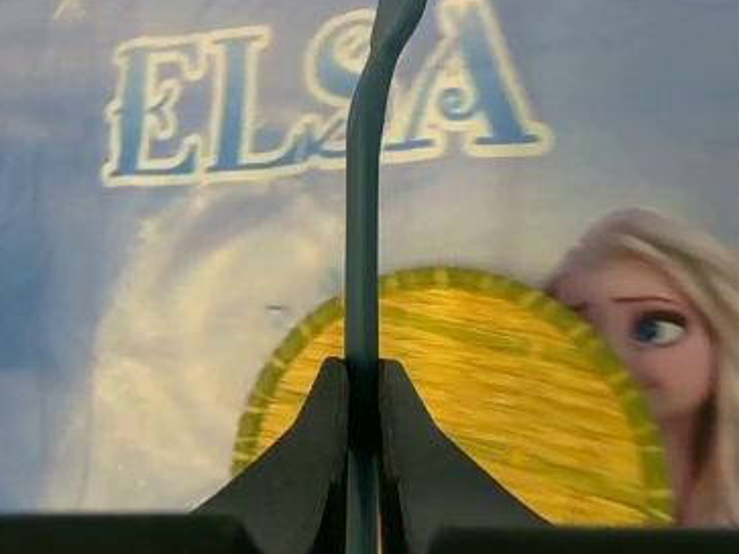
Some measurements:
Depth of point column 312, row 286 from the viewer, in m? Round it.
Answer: It's about 0.36m away.
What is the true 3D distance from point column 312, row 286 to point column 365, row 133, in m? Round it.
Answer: My estimate is 0.22m.
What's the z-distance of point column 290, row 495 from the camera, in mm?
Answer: Looks like 87mm.
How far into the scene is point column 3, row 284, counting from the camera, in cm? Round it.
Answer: Close to 43cm.
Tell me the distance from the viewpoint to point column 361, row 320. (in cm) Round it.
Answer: Point column 361, row 320 sits about 14cm away.
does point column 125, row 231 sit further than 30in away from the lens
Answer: No
